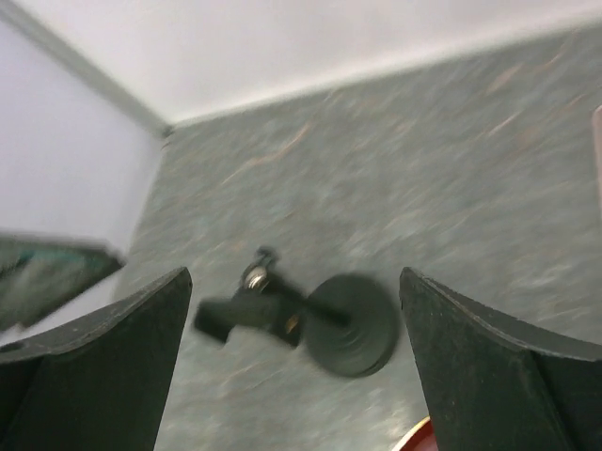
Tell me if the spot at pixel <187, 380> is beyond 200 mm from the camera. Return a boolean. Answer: True
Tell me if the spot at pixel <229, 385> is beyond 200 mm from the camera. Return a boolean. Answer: True
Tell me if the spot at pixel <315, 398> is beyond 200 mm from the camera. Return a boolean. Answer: True
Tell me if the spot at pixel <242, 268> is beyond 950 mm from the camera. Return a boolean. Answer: False
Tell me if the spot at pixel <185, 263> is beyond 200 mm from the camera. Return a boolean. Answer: True
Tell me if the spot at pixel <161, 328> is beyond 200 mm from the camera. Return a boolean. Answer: False
